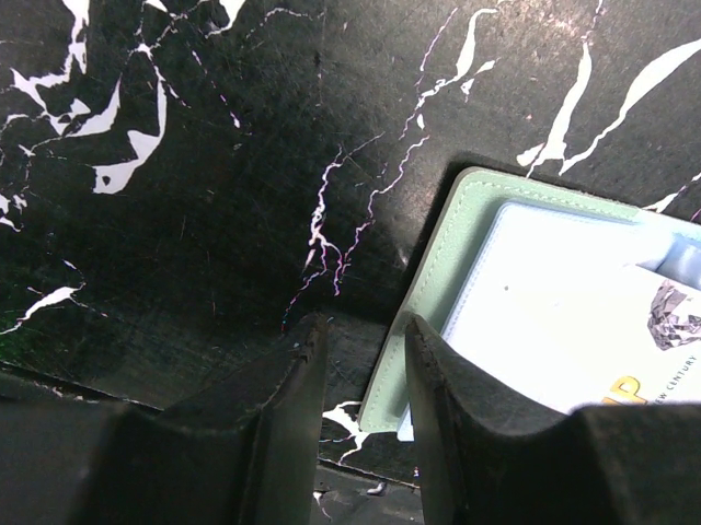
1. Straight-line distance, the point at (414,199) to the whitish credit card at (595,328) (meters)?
0.075 meters
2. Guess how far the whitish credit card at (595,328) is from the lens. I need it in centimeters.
14.9 centimeters
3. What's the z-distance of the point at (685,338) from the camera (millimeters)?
141 millimeters
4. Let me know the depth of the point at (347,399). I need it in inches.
6.7 inches
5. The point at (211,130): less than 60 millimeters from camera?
no
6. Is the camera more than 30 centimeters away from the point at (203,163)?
no
